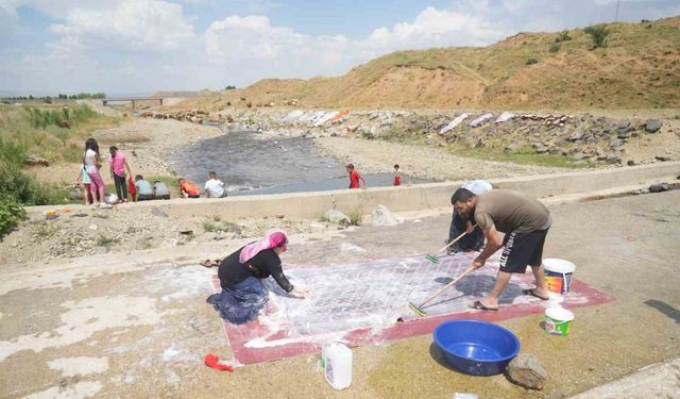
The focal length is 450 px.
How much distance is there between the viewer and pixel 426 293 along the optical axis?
5121 millimetres

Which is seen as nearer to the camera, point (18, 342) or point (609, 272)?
point (18, 342)

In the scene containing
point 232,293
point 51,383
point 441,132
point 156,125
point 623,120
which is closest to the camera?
point 51,383

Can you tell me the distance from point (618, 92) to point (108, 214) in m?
29.8

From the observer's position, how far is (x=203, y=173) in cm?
1914

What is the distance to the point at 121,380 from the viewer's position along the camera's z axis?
142 inches

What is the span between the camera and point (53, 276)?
5.57 m

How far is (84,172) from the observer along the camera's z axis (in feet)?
28.0

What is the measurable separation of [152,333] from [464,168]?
593 inches

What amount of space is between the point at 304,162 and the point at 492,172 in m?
9.63

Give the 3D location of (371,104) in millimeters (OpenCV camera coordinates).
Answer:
(3144, -9486, 45375)

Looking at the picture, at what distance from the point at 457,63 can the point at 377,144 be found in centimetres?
2322

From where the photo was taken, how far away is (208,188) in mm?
10062

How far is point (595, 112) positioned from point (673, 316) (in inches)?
928

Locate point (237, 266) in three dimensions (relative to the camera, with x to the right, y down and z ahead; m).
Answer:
(-1.01, 0.66, 4.45)

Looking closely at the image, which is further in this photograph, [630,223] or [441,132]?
[441,132]

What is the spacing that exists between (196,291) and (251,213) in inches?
132

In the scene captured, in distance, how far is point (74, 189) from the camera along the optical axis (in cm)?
1187

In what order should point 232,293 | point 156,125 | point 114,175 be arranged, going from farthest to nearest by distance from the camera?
point 156,125 > point 114,175 > point 232,293

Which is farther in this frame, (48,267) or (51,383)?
(48,267)

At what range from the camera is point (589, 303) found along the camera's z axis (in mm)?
4941

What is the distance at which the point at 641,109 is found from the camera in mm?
24703

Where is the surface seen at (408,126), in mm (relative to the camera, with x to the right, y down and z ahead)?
(4455, -4766, 29406)
